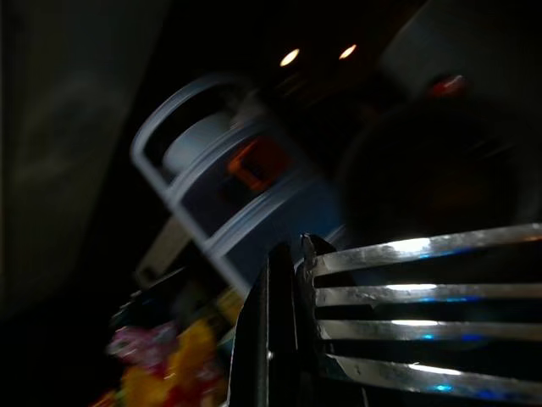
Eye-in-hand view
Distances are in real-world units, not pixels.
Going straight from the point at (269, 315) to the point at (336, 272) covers 17 mm.
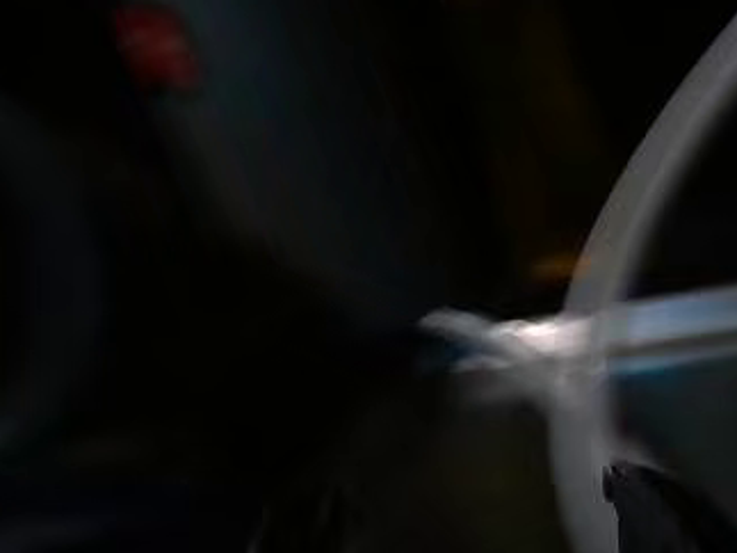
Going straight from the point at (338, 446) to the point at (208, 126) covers 145 mm.
